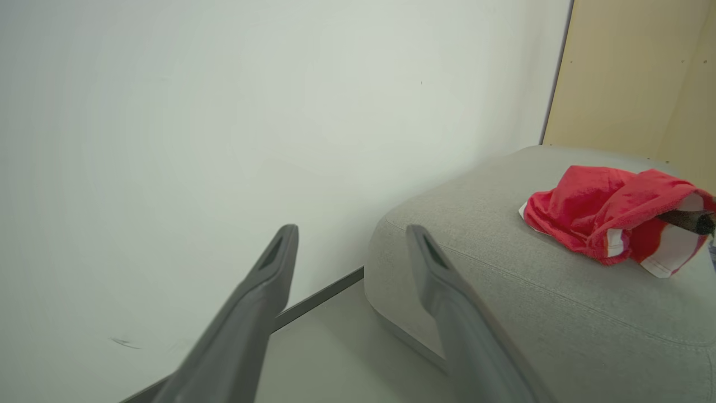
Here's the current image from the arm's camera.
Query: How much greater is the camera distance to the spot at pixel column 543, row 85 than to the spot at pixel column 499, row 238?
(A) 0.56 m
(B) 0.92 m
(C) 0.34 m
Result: (B) 0.92 m
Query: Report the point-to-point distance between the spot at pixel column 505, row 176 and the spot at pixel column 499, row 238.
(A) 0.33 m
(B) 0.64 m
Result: (A) 0.33 m
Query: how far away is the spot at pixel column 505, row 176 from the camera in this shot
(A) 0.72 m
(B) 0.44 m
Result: (A) 0.72 m
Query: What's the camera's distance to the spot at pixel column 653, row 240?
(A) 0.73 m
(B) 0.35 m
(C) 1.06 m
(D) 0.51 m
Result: (B) 0.35 m
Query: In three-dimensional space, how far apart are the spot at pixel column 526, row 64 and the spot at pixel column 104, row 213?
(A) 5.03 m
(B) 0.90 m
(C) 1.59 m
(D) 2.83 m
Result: (C) 1.59 m
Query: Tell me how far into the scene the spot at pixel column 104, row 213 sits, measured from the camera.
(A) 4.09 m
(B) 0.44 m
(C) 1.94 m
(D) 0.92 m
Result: (B) 0.44 m
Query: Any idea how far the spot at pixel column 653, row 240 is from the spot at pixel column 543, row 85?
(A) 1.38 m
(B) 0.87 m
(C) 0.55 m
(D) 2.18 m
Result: (A) 1.38 m
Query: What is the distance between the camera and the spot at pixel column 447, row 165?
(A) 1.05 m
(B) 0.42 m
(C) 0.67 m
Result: (A) 1.05 m
